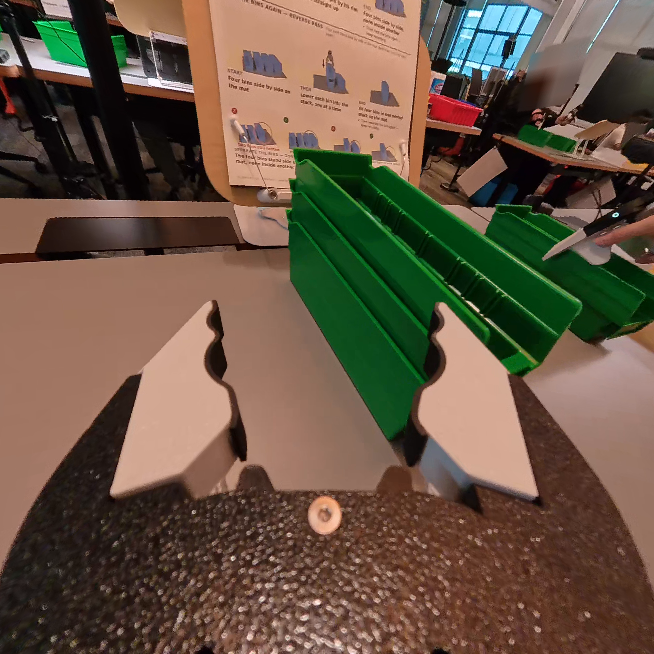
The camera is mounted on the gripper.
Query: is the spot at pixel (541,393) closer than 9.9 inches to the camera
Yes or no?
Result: No
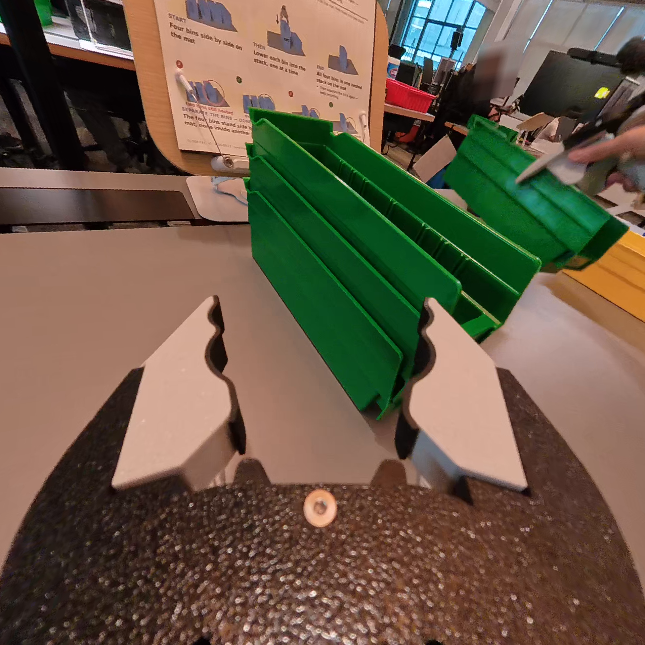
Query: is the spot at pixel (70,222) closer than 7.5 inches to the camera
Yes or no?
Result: No
